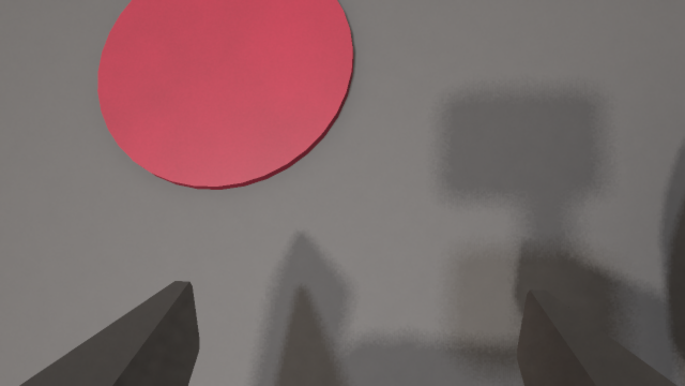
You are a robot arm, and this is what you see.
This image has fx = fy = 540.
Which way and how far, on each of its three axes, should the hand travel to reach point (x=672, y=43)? Right: 4.3 inches; up: 1.6 inches; forward: 4.1 inches
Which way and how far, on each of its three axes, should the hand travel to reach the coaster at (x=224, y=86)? Left: 2.0 inches; up: 0.9 inches; forward: 4.1 inches
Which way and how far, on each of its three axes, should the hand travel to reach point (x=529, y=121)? Right: 2.3 inches; up: 0.6 inches; forward: 3.5 inches
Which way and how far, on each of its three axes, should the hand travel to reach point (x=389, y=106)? Right: 0.4 inches; up: 0.7 inches; forward: 3.8 inches
